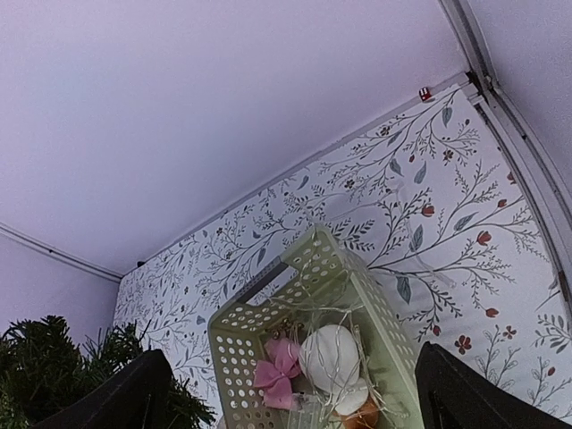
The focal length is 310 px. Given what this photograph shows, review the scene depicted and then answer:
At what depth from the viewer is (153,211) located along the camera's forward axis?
2.149ft

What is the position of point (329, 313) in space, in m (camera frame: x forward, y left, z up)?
(0.335, -0.048, -0.115)

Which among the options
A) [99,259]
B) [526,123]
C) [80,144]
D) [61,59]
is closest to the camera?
[526,123]

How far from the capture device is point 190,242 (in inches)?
26.47

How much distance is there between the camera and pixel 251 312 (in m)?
0.368

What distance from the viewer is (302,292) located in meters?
0.367

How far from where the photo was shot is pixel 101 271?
941mm

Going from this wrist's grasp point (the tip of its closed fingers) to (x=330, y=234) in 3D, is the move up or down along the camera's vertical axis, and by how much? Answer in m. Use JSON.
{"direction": "up", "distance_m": 0.031}

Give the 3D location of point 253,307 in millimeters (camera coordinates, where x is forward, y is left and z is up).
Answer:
(363, 42, -116)

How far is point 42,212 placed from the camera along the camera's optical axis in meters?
0.648

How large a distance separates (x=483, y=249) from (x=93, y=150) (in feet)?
2.041

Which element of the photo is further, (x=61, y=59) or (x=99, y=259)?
(x=99, y=259)

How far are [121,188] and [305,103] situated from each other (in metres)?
0.422

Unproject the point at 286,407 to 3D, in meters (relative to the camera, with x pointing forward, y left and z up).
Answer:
(0.311, 0.001, -0.230)

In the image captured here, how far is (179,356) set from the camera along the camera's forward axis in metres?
0.527

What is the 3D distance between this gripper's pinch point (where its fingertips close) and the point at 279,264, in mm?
232

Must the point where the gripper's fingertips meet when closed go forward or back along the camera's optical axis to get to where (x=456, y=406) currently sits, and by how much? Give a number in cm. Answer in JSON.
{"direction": "back", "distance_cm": 2.8}

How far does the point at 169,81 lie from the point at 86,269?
846 mm

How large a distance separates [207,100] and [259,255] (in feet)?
0.831

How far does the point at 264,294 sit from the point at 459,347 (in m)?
0.232

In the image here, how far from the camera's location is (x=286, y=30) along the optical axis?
1.096 ft

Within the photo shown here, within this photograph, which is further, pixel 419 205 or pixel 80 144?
pixel 80 144

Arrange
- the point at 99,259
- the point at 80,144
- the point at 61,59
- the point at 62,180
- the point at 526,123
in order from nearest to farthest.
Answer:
the point at 526,123 < the point at 61,59 < the point at 80,144 < the point at 62,180 < the point at 99,259

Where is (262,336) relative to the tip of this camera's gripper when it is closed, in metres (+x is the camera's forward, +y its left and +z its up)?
(0.309, 0.036, -0.121)

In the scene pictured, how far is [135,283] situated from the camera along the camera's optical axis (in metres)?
0.832

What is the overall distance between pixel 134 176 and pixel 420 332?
0.556 metres

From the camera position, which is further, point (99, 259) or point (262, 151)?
point (99, 259)
